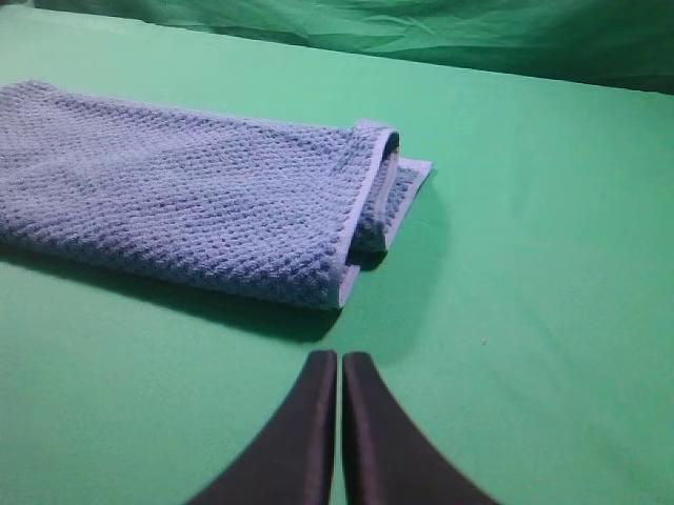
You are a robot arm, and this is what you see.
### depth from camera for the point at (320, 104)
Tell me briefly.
The camera is 56.7cm from the point at (320, 104).

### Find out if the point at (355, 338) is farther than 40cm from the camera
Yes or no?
No

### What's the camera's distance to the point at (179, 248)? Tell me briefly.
It's roughly 32.3cm from the lens.

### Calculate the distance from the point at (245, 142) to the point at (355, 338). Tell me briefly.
My estimate is 19.9cm.

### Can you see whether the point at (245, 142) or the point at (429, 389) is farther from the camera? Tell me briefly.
The point at (245, 142) is the farther one.

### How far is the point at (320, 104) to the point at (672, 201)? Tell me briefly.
The distance is about 34.1cm.

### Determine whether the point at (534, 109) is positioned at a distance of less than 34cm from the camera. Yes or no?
No

